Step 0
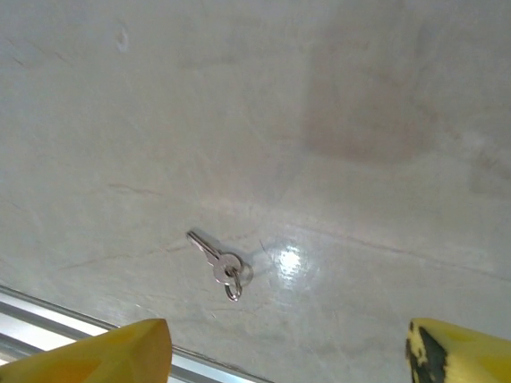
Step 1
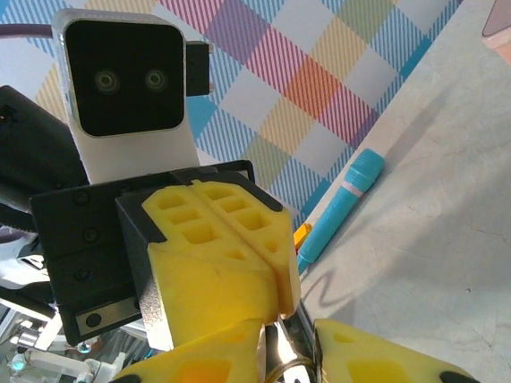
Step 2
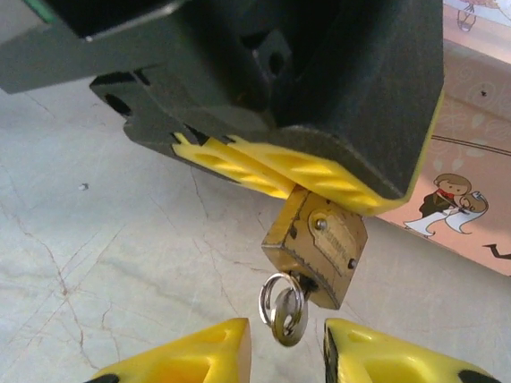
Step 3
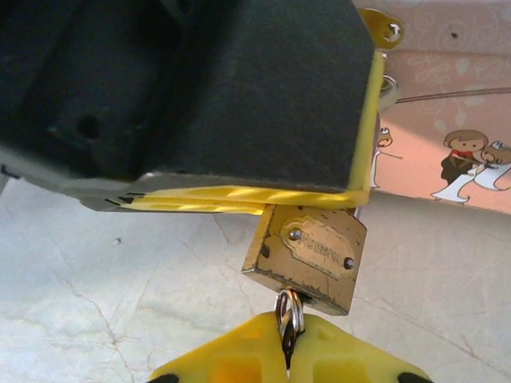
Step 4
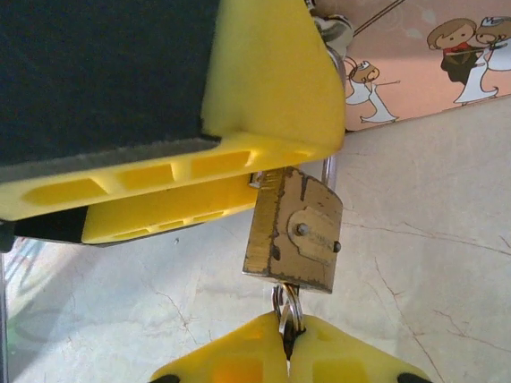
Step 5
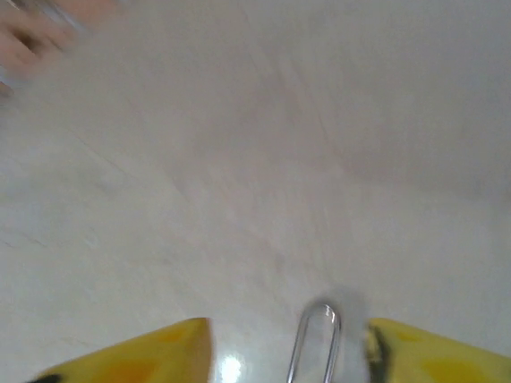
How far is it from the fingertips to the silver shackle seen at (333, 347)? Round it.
~0.13 metres.
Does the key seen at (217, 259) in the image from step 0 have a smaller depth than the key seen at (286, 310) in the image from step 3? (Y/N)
N.
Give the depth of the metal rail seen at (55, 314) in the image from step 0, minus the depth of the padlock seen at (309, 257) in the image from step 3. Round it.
0.14 metres.
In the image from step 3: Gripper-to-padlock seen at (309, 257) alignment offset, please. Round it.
Right 0.01 metres / up 0.02 metres.
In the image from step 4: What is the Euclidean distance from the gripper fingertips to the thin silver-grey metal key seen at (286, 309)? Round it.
~0.01 metres.
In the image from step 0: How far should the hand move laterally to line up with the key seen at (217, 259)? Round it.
Left 0.03 metres.
